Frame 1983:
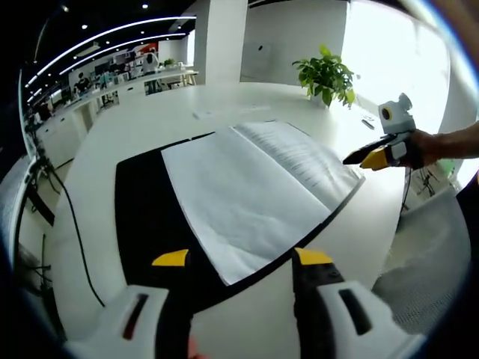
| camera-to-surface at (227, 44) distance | 2004 millimeters. |
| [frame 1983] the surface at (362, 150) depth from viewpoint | 239 millimeters. |
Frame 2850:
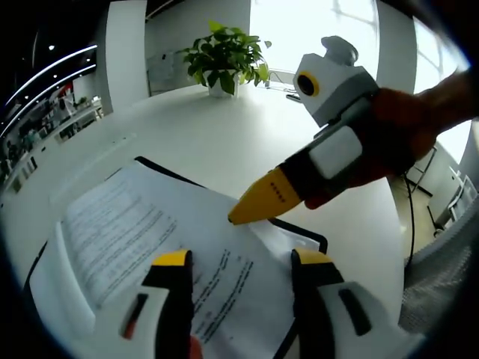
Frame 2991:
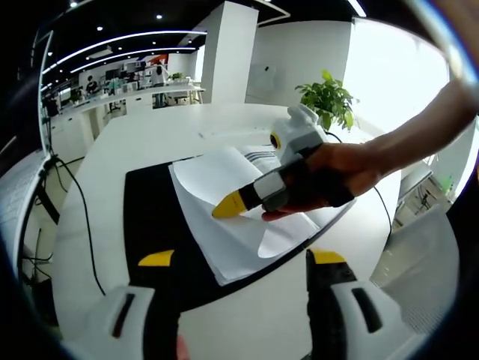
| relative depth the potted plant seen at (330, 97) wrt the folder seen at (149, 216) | 469 millimeters. |
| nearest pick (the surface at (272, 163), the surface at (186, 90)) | The surface at (272, 163). |
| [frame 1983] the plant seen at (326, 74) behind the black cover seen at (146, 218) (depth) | 421 millimeters. |
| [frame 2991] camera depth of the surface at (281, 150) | 219 millimeters. |
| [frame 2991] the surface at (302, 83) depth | 2309 millimeters. |
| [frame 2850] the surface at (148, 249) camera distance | 114 millimeters. |
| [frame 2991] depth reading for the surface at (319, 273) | 71 millimeters. |
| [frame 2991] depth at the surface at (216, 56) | 2067 millimeters. |
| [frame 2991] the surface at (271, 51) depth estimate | 2516 millimeters. |
